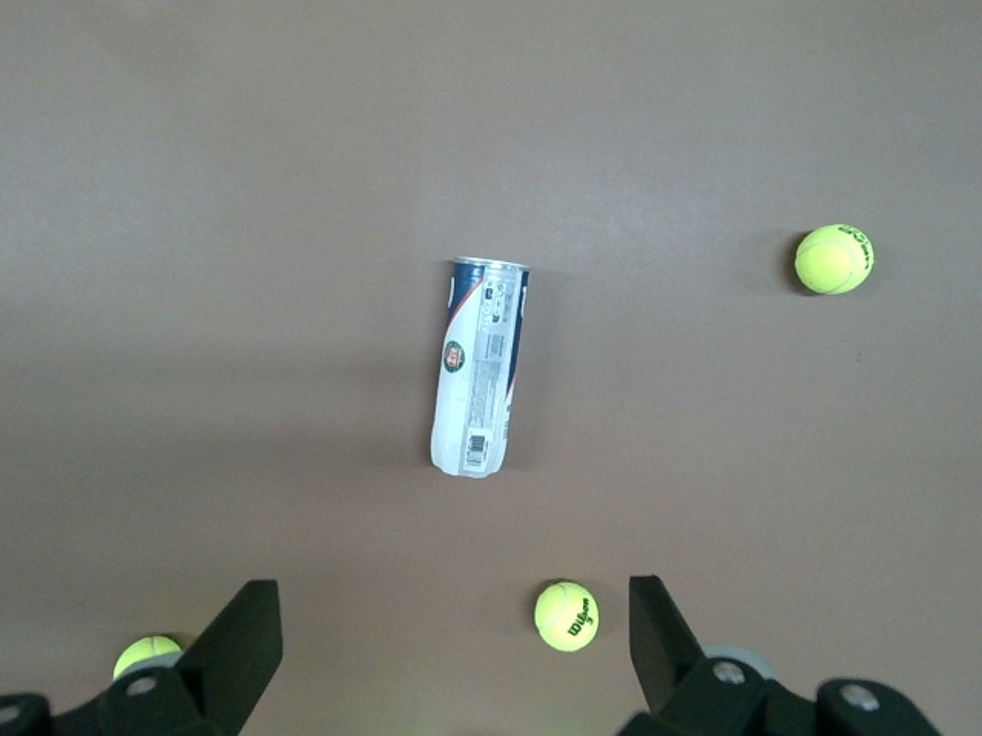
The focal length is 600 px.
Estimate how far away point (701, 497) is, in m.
0.646
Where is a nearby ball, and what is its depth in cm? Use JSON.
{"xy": [566, 615], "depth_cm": 61.0}
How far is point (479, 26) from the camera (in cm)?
57.4
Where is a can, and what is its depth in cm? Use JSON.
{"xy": [482, 367], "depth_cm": 55.6}
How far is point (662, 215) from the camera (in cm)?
60.1
